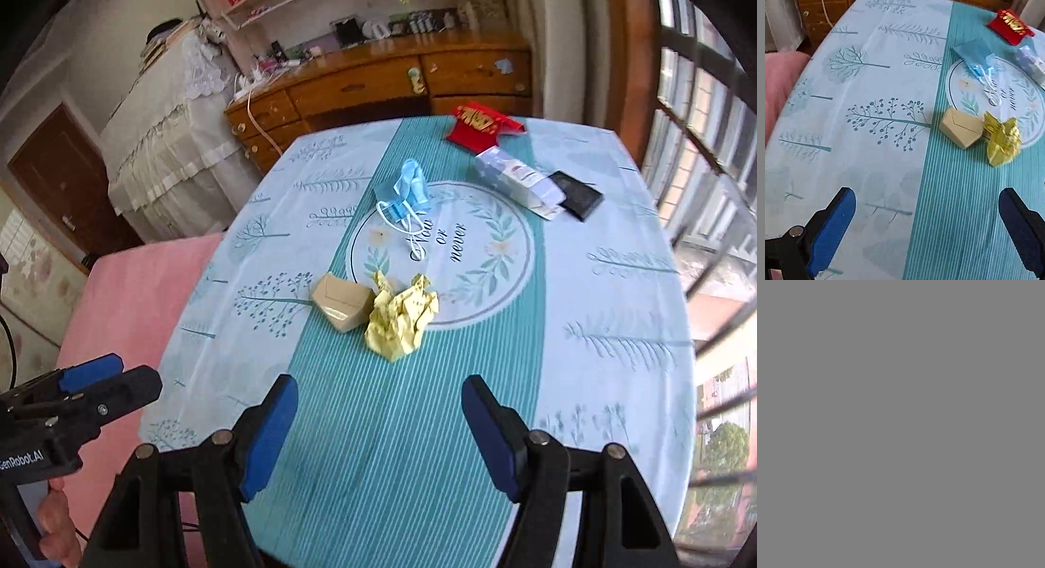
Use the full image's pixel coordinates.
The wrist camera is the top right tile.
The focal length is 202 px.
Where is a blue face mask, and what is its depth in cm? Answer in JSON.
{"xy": [976, 59], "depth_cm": 31.7}
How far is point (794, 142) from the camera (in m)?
0.25
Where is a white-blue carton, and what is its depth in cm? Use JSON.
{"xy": [1037, 68], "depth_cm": 34.0}
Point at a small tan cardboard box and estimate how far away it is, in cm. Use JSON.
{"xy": [960, 128], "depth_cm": 26.9}
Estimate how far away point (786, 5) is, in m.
0.79
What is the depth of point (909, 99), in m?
0.30
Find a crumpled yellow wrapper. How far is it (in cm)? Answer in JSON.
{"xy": [1003, 141], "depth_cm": 25.0}
